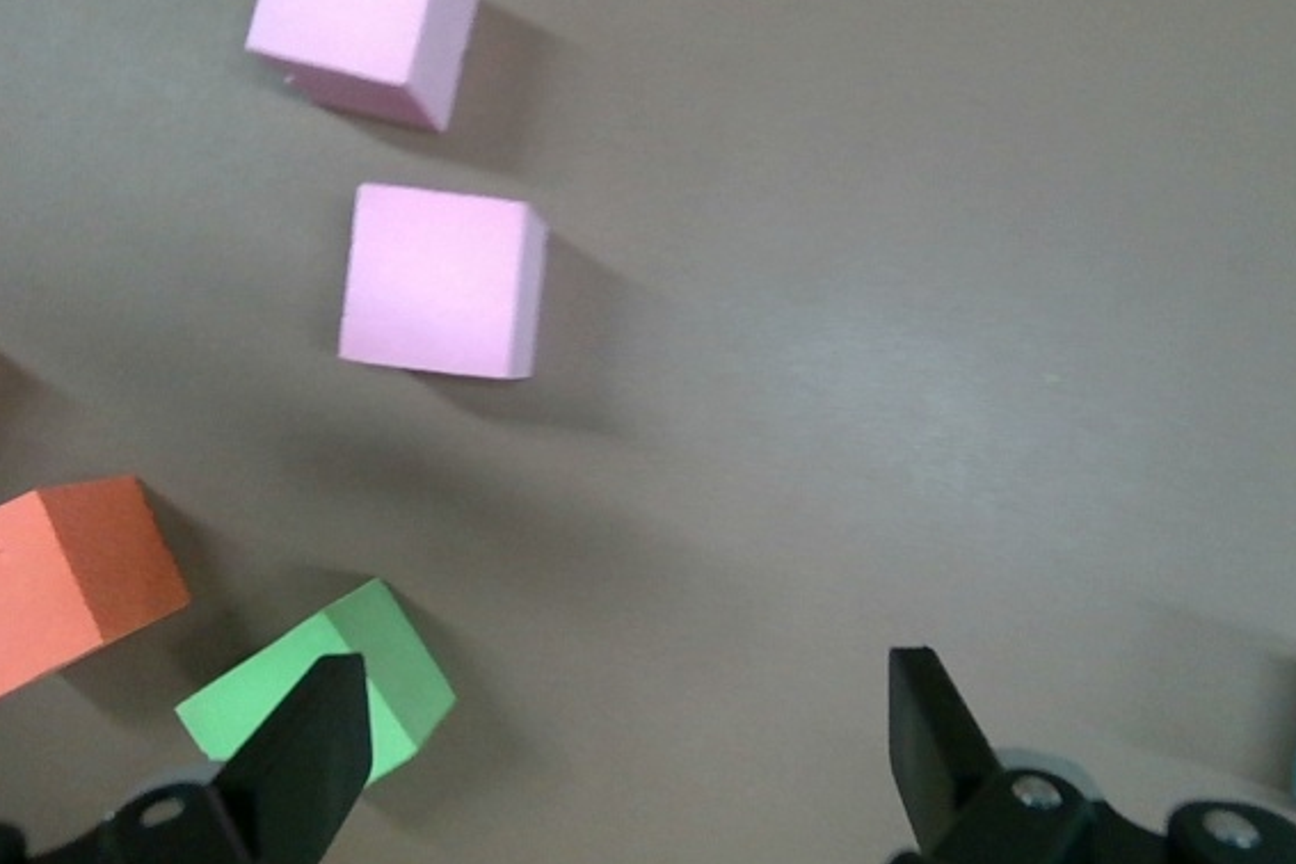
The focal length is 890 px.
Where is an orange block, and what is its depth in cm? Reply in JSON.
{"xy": [60, 570], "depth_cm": 30.3}
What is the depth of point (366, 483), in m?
0.363
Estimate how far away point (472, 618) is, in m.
0.360
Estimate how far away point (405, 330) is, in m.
0.310
